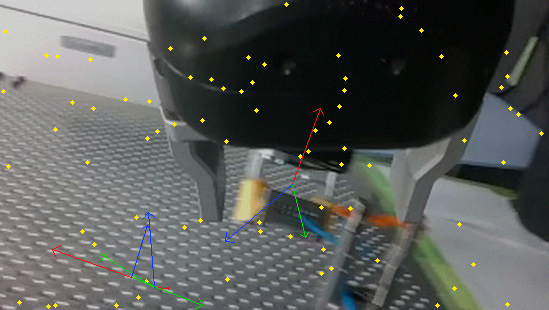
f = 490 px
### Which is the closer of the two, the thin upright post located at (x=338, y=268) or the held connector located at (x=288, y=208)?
the thin upright post

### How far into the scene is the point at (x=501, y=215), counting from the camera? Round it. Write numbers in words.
eighty centimetres

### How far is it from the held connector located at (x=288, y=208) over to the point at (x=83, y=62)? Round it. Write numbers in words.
ninety-eight centimetres

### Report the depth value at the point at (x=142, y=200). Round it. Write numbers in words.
fifty centimetres

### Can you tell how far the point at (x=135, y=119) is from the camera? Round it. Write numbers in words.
seventy-three centimetres

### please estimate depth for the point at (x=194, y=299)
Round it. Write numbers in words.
thirty-seven centimetres

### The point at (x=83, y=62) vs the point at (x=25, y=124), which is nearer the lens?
the point at (x=25, y=124)

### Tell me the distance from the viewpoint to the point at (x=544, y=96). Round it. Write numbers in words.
one hundred nineteen centimetres

